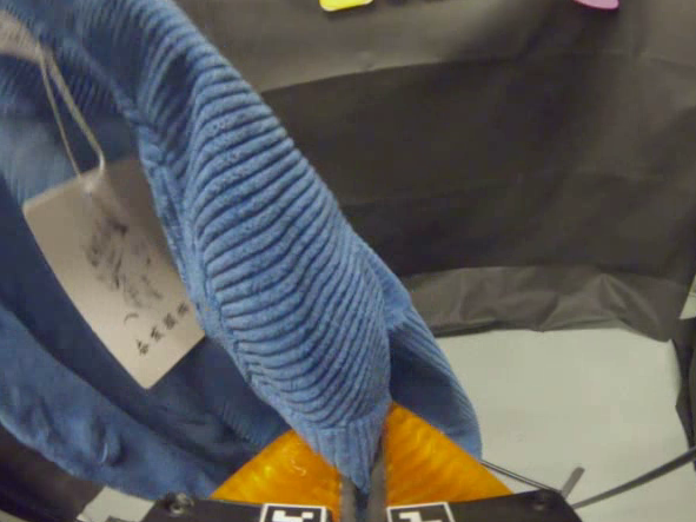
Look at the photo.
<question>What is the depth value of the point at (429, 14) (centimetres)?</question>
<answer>54.0</answer>
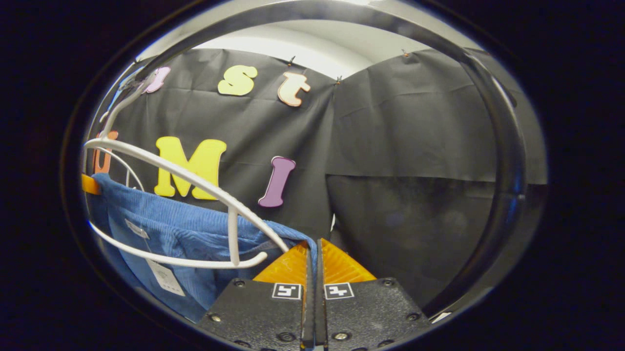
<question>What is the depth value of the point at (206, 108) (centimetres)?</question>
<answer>48.5</answer>
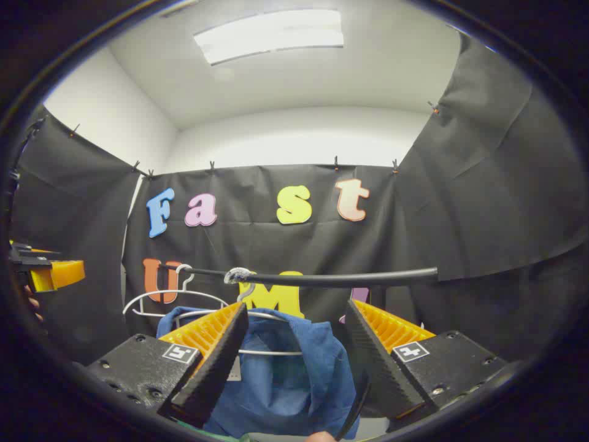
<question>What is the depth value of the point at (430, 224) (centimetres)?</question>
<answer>68.8</answer>
